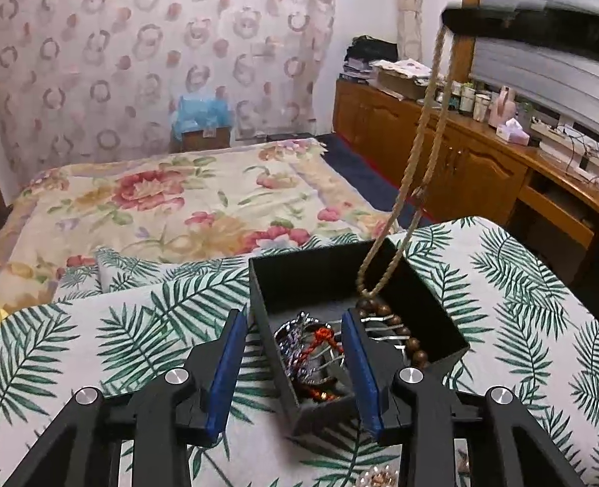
For pixel (491, 102) versus pixel (323, 367), the deeper object is pixel (491, 102).
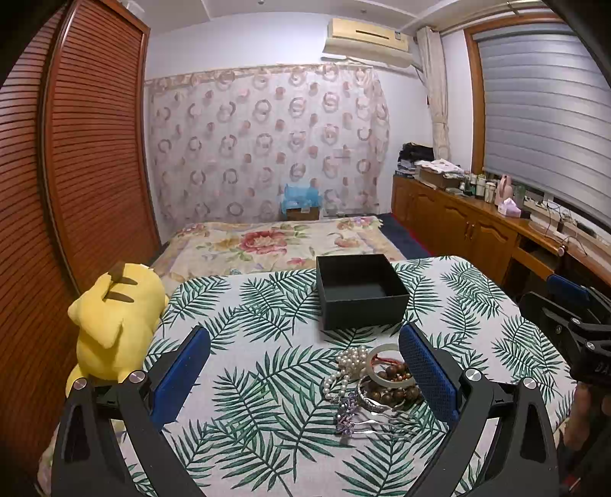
For pixel (294, 182) versus pixel (250, 346), the deeper object is pixel (294, 182).
